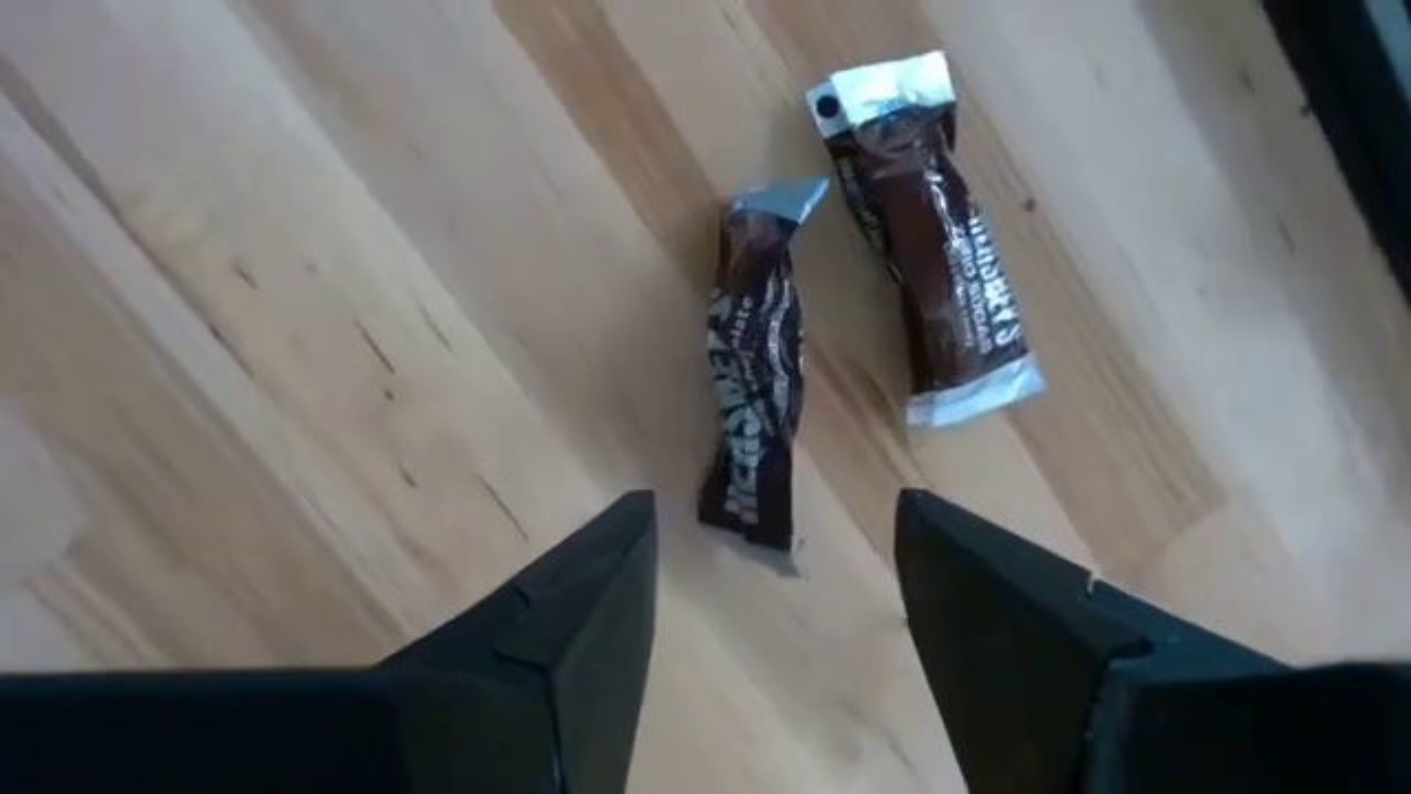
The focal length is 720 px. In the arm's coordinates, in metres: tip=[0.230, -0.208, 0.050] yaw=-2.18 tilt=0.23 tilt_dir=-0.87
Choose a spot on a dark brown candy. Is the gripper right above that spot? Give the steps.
Dark brown candy: at (757, 318)
Where the gripper would land: (752, 450)
Gap right in the picture ≈ -0.001 m
Gap up in the picture ≈ 0.029 m
Picture right, in the arm's axes = (cos(yaw), sin(yaw)) = (cos(-2.18), sin(-2.18)) = (-0.572, -0.820)
Picture up, in the arm's axes = (-sin(yaw), cos(yaw)) = (0.820, -0.572)
Move = gap right × picture right + gap up × picture up = -0.001 × (-0.572, -0.820) + 0.029 × (0.820, -0.572) = (0.024, -0.016) m
Target = tip + move = (0.230, -0.208) + (0.024, -0.016) = (0.254, -0.224) m
Distance to move = √(0.024² + (-0.016)²) = 0.029 m
Lined up (within 0.02 m)? 0.029 ≥ 0.02, so no
